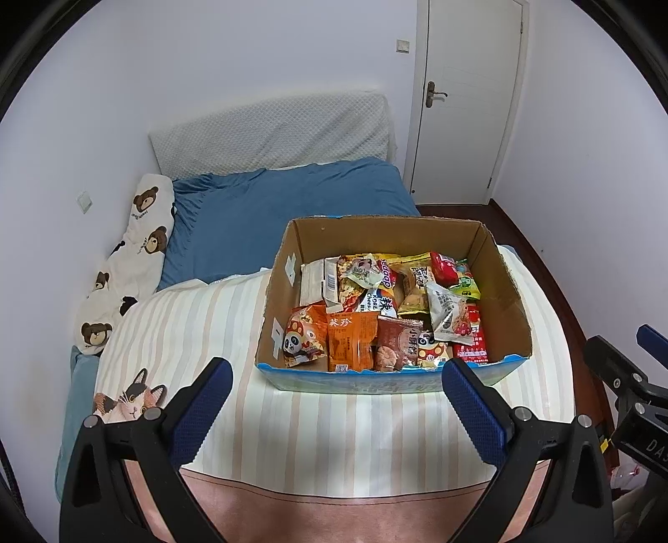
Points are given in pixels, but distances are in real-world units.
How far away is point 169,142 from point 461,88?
1.529 m

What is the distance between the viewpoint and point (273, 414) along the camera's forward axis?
263 millimetres

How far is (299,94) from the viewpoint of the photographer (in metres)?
0.927

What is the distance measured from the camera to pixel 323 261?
36.4cm

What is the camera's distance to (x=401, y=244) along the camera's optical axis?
35.6 centimetres

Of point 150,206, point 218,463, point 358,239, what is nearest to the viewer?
point 218,463

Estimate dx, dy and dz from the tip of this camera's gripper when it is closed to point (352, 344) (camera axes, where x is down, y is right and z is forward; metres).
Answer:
(0.032, 0.015, 0.149)

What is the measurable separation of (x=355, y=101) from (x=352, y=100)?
0.015 metres

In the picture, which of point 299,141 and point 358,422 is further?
point 299,141

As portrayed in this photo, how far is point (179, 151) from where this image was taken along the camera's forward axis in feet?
3.345

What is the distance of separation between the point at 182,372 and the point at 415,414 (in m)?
0.299

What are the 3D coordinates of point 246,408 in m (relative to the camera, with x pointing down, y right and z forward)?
(0.147, -0.108, 0.265)

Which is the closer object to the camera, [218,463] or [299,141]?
[218,463]

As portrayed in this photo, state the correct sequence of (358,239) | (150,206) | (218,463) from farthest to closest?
(150,206), (358,239), (218,463)

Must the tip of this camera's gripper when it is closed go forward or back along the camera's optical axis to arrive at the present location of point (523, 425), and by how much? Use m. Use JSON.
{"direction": "back", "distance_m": 0.068}

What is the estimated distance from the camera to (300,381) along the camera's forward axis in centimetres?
24.1

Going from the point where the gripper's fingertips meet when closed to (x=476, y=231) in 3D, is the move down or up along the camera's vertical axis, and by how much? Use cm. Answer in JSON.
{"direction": "up", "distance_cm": 11.0}

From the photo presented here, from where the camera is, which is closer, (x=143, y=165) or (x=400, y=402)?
(x=400, y=402)

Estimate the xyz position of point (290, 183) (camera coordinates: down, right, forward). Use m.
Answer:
(-0.433, -0.207, 1.032)

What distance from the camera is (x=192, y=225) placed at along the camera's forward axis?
908mm

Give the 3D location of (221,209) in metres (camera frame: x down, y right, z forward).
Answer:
(-0.312, -0.490, 0.961)

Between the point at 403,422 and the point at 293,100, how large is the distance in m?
1.228

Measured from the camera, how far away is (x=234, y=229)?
878 millimetres

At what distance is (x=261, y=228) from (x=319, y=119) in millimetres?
600

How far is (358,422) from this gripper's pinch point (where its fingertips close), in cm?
17.5

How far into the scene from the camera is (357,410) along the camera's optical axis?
26.6 cm

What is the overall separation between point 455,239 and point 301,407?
0.991 ft
